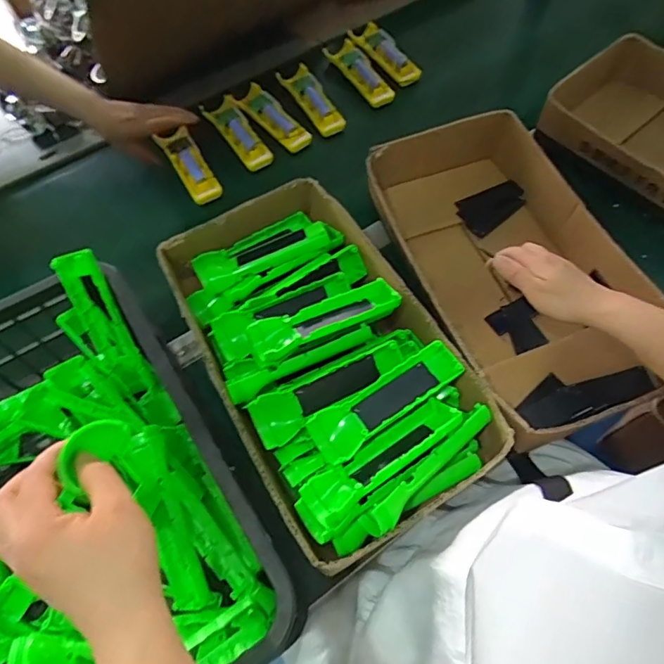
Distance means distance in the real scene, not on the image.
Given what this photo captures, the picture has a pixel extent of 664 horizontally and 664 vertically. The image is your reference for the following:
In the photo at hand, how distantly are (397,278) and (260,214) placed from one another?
0.20 metres

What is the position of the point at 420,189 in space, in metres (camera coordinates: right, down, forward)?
(0.131, -0.211, 0.737)

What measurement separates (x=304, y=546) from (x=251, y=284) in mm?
305

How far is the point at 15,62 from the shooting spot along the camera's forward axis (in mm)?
722

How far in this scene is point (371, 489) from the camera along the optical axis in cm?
43.5

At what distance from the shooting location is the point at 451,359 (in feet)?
1.67

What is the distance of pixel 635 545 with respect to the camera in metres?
0.26

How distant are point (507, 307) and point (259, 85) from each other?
0.57m

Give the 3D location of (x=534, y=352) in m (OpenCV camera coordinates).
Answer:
(0.239, 0.024, 0.587)

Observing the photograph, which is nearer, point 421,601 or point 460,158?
point 421,601

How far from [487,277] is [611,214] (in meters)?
0.27

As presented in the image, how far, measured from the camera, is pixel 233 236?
2.089ft

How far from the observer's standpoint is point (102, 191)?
816 millimetres

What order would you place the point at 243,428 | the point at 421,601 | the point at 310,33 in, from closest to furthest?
the point at 421,601 → the point at 243,428 → the point at 310,33

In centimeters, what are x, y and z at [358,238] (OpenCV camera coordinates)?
(3.2, -11.4, 61.0)

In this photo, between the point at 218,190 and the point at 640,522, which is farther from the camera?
the point at 218,190

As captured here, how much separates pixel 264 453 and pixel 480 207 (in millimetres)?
462

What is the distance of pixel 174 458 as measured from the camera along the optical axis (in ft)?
1.65

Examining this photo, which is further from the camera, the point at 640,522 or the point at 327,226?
the point at 327,226

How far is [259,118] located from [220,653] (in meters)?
0.73

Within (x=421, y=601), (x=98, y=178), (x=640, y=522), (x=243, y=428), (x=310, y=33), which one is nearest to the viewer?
(x=640, y=522)

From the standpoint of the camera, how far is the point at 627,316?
462 mm

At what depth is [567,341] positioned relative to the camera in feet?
1.93
